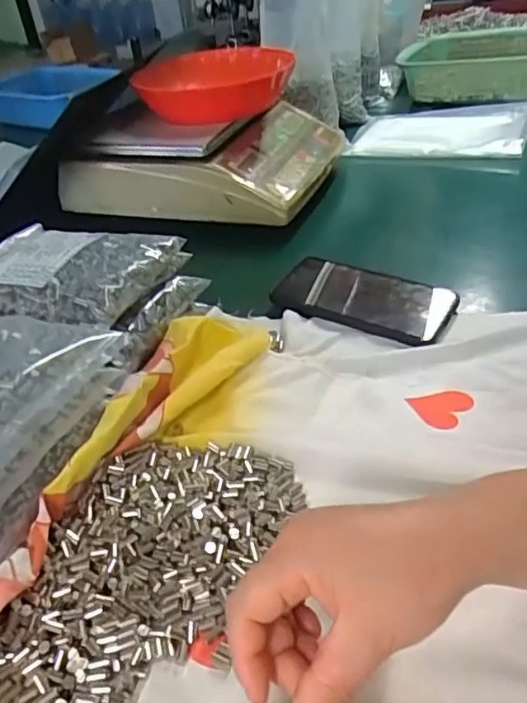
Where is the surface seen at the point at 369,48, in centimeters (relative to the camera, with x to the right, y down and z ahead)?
(18.9, -54.2, 103.9)

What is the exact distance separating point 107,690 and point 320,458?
7.33 inches

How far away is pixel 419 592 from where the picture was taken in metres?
0.244

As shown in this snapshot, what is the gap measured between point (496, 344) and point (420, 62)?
0.747 m

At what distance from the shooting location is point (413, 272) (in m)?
0.636

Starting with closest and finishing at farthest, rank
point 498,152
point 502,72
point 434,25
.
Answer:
point 498,152 < point 502,72 < point 434,25

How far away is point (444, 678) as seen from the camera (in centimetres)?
29.2

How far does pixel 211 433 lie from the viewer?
17.33 inches

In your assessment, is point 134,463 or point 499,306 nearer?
point 134,463

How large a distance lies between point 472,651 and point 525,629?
0.100ft

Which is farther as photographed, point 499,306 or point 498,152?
point 498,152

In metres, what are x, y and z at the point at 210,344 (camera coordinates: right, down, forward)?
(-0.043, -0.006, 0.479)

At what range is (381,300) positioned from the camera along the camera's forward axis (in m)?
0.535

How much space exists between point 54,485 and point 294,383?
19.3cm

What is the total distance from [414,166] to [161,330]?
0.509 m

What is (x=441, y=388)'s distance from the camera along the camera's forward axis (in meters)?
0.453

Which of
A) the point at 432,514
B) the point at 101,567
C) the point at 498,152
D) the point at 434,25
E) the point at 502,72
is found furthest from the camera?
the point at 434,25

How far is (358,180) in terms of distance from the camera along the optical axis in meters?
0.836

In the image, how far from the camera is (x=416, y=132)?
34.47 inches

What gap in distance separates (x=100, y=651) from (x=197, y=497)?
104 mm

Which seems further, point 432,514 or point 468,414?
point 468,414

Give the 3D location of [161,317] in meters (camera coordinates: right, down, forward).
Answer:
(-0.087, -0.029, 0.495)

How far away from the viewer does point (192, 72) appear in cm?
82.5
